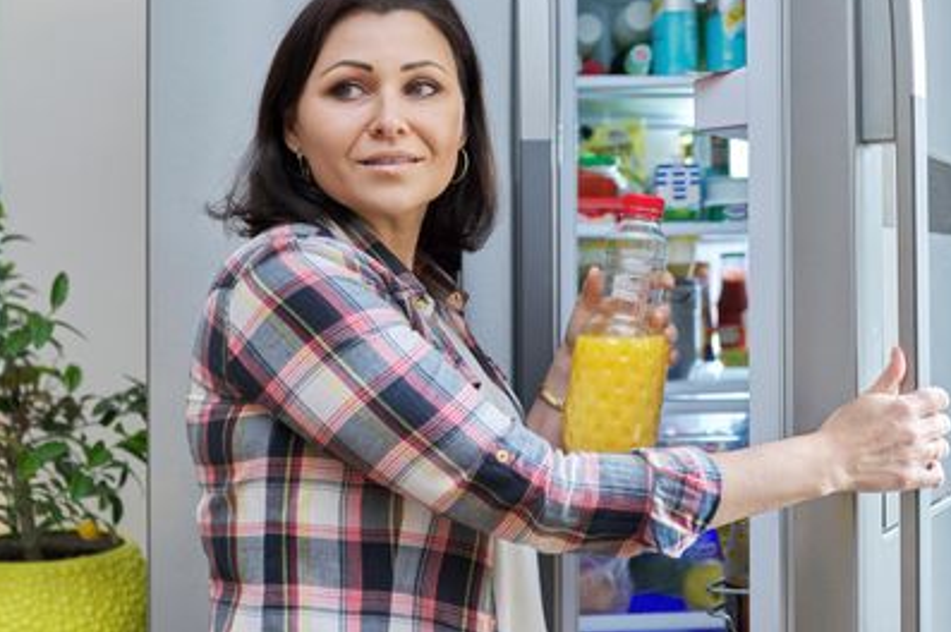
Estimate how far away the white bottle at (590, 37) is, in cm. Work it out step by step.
Opposite edges: (590, 11), (590, 56)
Physical size: about 9.0 cm
Size in pixels = 56 - 11 = 45 px
Focal length: about 1070 px
Distance = focal length * physical size / size in pixels = 1070 * 9.0 / 45 = 214.0 cm
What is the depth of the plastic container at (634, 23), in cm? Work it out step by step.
Opposite edges: (633, 0), (632, 45)
Physical size: about 9.1 cm
Size in pixels = sqrt((633 - 632)^2 + (45 - 0)^2) = 45 px
Distance = focal length * physical size / size in pixels = 1070 * 9.1 / 45 = 216.4 cm
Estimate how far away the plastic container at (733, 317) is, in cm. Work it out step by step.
Opposite edges: (732, 254), (732, 366)
Physical size: about 22.3 cm
Size in pixels = 366 - 254 = 112 px
Distance = focal length * physical size / size in pixels = 1070 * 22.3 / 112 = 213.0 cm
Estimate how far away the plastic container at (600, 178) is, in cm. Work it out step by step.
Opposite edges: (577, 185), (629, 185)
Physical size: about 9.8 cm
Size in pixels = 629 - 577 = 52 px
Distance = focal length * physical size / size in pixels = 1070 * 9.8 / 52 = 201.7 cm
